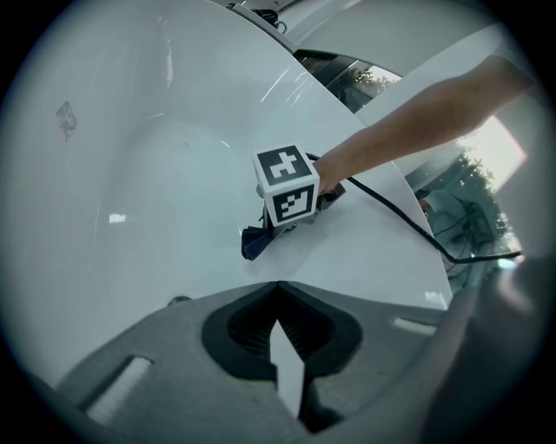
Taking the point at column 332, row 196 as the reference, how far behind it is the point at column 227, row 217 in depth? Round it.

roughly 15 cm

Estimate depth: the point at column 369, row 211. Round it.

roughly 23 cm

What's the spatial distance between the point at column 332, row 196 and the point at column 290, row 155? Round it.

roughly 12 cm

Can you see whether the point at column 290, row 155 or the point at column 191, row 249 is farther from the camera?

the point at column 191, row 249

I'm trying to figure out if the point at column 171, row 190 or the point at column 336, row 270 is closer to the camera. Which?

the point at column 336, row 270

